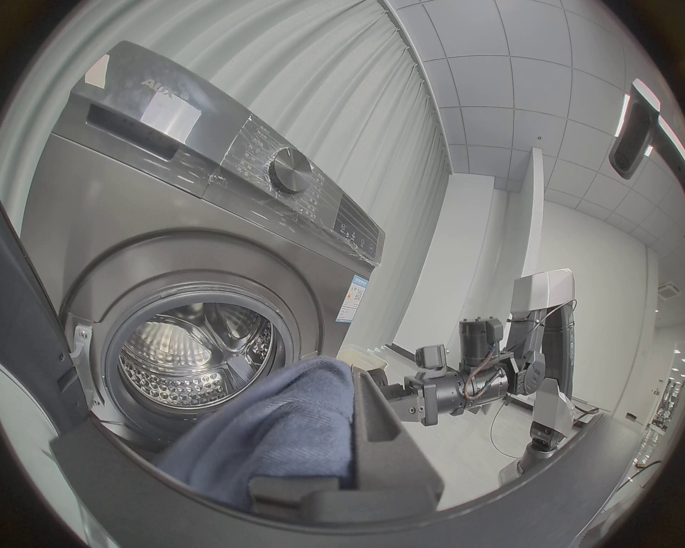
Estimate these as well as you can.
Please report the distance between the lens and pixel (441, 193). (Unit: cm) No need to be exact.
237 cm.
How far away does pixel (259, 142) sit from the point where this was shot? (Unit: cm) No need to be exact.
18 cm.
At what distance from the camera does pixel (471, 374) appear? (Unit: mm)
197 mm.
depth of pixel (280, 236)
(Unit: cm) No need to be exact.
25 cm.
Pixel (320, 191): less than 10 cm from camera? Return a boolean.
False
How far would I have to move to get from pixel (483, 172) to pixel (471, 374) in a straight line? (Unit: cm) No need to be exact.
340 cm.
